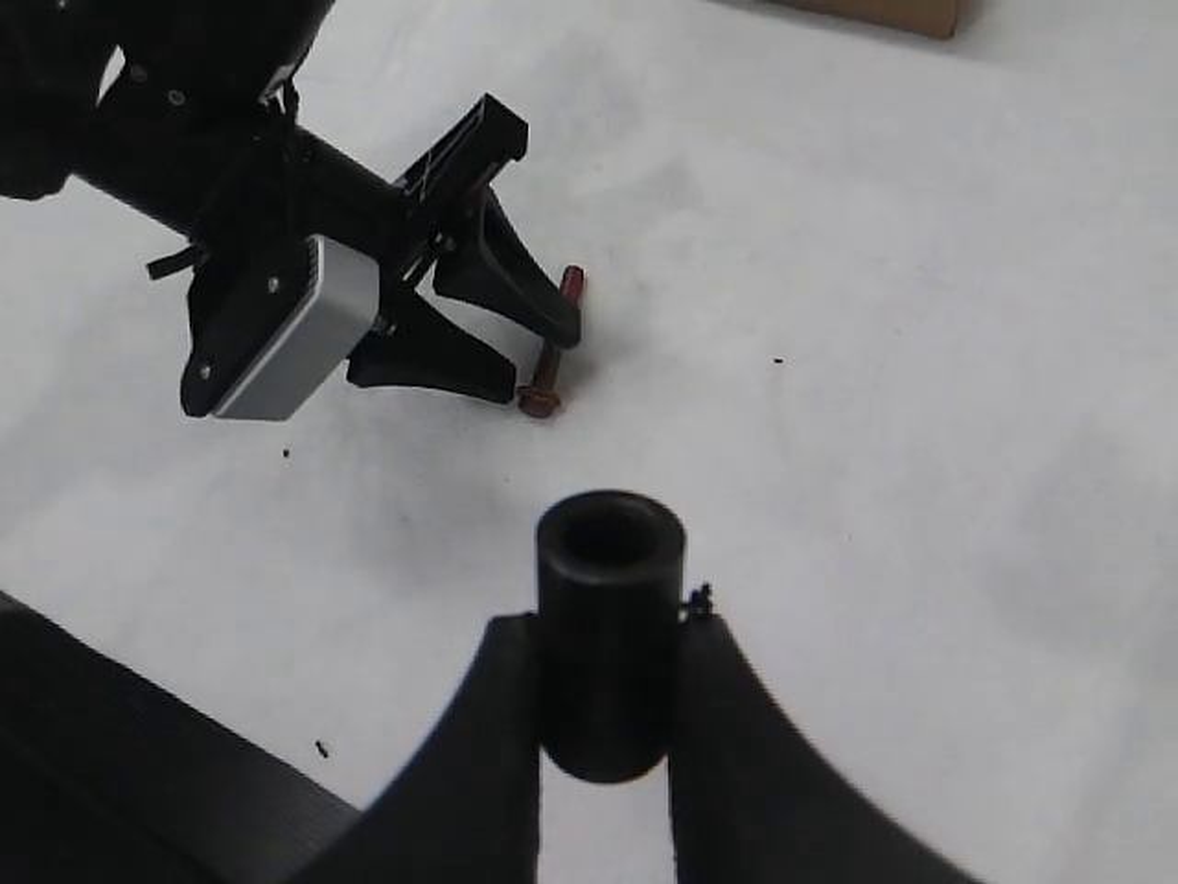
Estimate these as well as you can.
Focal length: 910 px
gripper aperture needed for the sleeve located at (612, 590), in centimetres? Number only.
1.6

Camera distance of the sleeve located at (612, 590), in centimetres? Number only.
9.7

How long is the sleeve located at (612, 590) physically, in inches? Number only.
1.4

